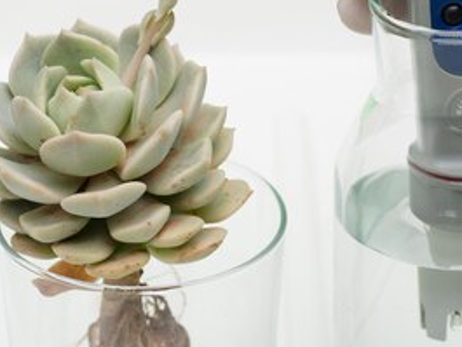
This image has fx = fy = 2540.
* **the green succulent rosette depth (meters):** 0.736
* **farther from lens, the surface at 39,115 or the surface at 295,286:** surface at 295,286
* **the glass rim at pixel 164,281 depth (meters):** 0.811
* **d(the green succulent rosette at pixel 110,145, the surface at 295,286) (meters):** 0.253
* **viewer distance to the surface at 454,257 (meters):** 0.805
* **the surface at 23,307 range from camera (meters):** 0.792
